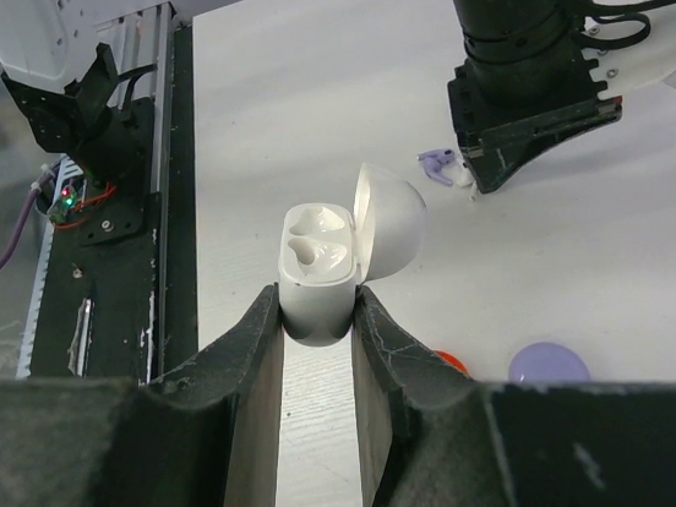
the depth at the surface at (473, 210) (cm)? Roughly 39.9 centimetres from the viewpoint.
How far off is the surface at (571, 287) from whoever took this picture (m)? Maybe 0.351 metres.
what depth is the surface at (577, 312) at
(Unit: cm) The surface at (577, 312) sits about 34.1 centimetres away.
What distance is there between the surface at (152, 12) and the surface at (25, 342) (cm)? Roughly 49.0 centimetres in a straight line.
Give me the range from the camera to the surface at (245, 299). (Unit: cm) Roughly 40.2 centimetres.
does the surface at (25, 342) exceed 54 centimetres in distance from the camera No.
